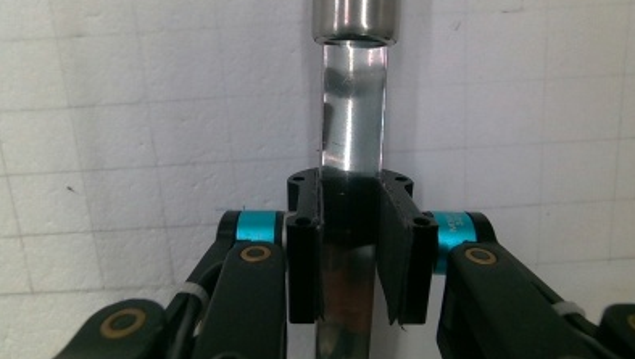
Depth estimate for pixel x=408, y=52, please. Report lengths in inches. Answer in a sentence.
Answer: The camera is separated from pixel x=408, y=52 by 4 inches.
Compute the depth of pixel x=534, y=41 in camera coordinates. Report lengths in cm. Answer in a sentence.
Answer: Pixel x=534, y=41 sits 10 centimeters from the camera.
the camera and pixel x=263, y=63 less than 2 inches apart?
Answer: Nope.
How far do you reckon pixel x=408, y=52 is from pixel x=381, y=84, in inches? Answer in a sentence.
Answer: A string stretched from pixel x=408, y=52 to pixel x=381, y=84 would measure 1 inch.
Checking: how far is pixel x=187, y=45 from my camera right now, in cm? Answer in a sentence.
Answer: The camera is separated from pixel x=187, y=45 by 10 centimeters.
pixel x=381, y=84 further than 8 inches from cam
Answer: Nope.
